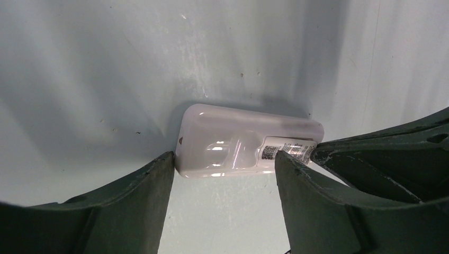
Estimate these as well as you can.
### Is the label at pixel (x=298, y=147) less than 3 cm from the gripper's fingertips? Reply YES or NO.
NO

